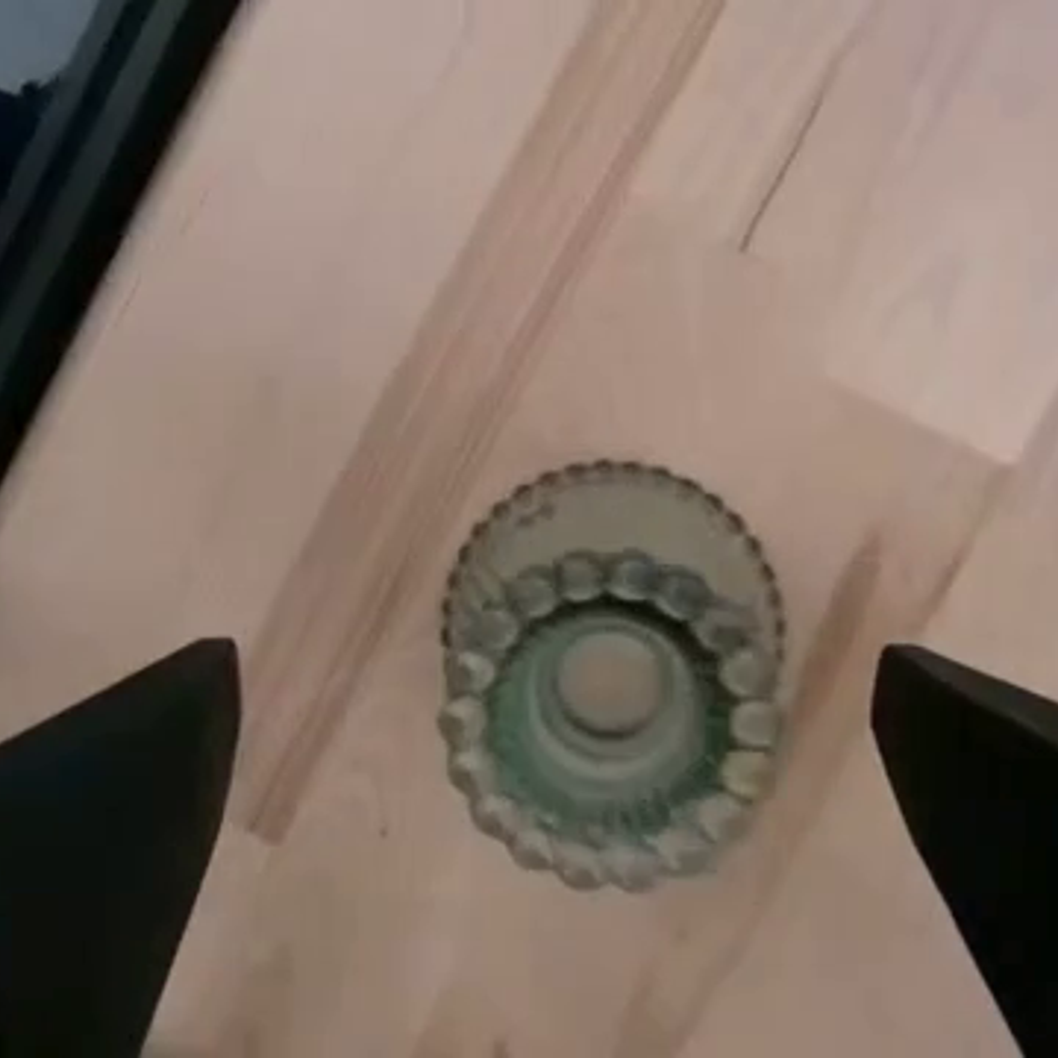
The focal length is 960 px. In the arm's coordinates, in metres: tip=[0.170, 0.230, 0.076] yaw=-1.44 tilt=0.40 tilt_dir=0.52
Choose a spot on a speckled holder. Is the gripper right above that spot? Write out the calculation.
Speckled holder: at (630, 621)
Spot straight below the gripper: (590, 645)
Gap right in the image ≈ 0.007 m
Gap up in the image ≈ 0.004 m
Image right, in the arm's axes = (cos(yaw), sin(yaw)) = (cos(-1.44), sin(-1.44)) = (0.130, -0.991)
Image up, in the arm's axes = (-sin(yaw), cos(yaw)) = (0.991, 0.130)
Move = gap right × image right + gap up × image up = 0.007 × (0.130, -0.991) + 0.004 × (0.991, 0.130) = (0.005, -0.006) m
Target = tip + move = (0.170, 0.230) + (0.005, -0.006) = (0.175, 0.224) m
Length of the move = √(0.005² + (-0.006)²) = 0.008 m
Lined up (within 0.02 m)? 0.008 < 0.02, so yes
